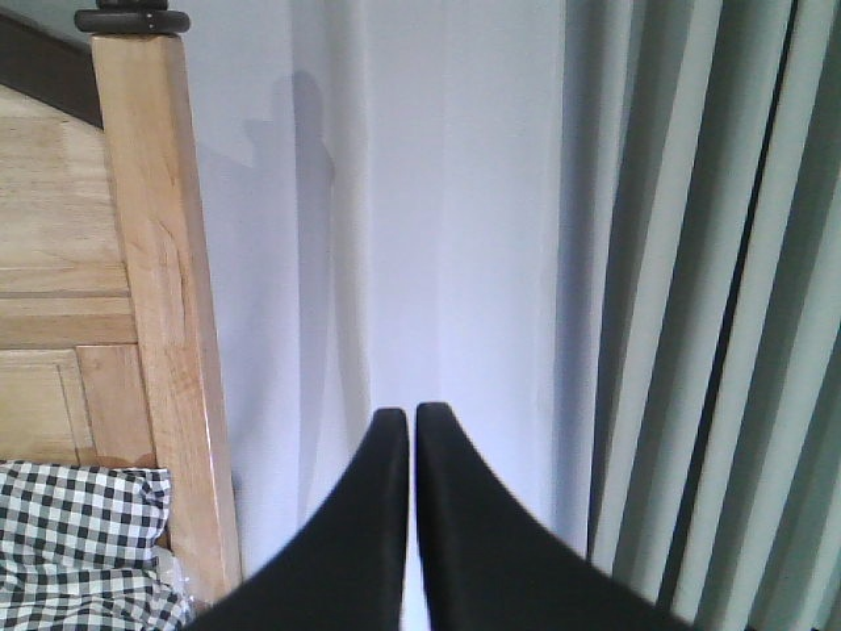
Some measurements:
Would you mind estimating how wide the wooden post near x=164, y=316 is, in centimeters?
7.5 centimeters or so.
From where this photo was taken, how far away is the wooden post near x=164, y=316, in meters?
0.649 meters from the camera.
